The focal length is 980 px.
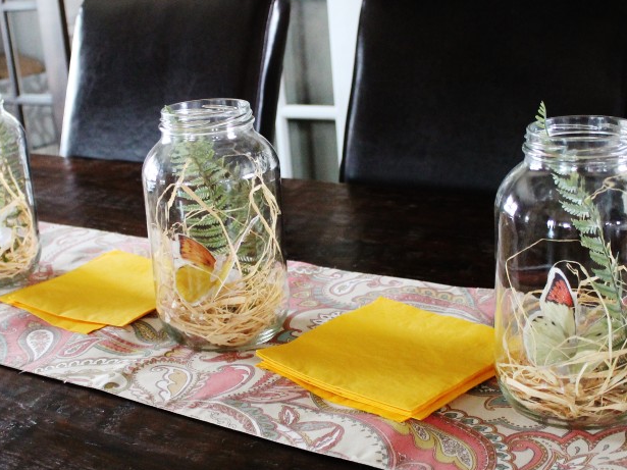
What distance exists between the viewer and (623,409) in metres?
0.71

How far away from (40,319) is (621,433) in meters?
0.58

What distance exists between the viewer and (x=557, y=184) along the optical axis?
2.35 feet

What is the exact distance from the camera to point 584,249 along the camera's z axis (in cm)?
72

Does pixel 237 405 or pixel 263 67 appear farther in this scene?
pixel 263 67

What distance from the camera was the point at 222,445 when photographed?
2.38 ft

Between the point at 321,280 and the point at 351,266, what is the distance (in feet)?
0.17

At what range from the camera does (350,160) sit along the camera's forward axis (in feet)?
4.90

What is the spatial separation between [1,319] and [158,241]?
224 millimetres

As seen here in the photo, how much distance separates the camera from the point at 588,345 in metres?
0.71

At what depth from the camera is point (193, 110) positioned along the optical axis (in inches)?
35.1

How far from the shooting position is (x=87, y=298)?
1.03 meters

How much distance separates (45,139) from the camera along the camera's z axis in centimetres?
381

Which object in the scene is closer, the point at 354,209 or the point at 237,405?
the point at 237,405

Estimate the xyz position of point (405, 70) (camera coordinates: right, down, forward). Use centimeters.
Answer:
(13, -24, 144)

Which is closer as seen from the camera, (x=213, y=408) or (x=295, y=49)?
(x=213, y=408)

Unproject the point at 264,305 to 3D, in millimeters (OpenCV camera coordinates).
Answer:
(-45, 64, 892)

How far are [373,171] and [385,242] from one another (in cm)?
34

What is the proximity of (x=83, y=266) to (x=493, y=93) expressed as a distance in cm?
62

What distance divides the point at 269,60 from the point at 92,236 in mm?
450

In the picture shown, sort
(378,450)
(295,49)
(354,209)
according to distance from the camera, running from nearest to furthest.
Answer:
(378,450) < (354,209) < (295,49)

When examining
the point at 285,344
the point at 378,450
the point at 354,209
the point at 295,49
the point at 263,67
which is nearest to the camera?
the point at 378,450

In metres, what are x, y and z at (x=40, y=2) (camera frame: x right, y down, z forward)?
(-0.97, -0.82, 3.45)
